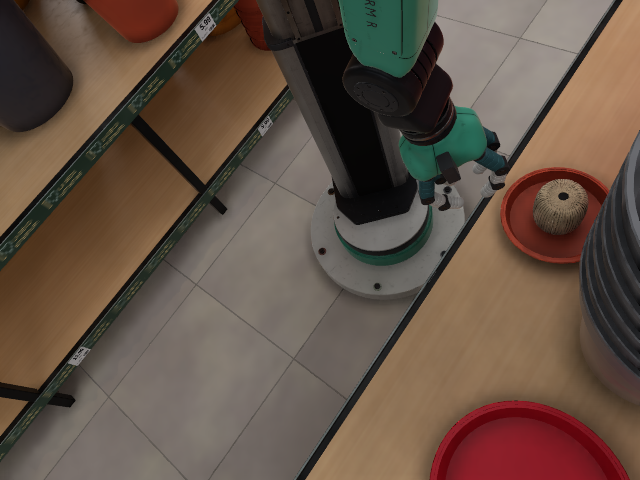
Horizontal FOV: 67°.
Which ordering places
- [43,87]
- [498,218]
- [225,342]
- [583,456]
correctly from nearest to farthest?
[583,456] → [498,218] → [43,87] → [225,342]

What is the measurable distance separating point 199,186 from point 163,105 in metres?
0.481

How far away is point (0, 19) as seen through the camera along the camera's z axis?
108.7cm

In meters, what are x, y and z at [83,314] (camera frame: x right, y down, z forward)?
(-0.755, 0.238, 1.535)

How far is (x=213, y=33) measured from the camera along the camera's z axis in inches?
75.79

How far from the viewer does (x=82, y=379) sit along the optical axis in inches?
63.45

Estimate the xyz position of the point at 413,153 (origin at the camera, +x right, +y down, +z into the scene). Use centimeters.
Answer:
(10.3, -9.5, 52.9)

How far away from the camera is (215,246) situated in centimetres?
168.7

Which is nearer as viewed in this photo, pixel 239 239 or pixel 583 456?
pixel 583 456

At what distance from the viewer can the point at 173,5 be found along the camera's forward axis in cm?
130.0

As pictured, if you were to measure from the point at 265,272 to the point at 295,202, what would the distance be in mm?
269

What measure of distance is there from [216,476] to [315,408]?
0.339m

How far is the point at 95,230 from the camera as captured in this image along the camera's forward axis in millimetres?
1672

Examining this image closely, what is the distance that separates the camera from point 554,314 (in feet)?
2.427

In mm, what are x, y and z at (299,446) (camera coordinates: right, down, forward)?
(-57, 571, 1329)

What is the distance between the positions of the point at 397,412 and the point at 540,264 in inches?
12.98

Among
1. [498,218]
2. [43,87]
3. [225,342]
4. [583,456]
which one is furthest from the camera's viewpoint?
[225,342]

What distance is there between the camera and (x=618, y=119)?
0.843 metres

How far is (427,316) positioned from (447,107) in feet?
1.343

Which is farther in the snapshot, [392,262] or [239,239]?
[239,239]

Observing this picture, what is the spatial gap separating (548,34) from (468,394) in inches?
57.18

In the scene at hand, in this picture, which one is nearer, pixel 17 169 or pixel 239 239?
pixel 17 169

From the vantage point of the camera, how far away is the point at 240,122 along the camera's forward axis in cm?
169.4
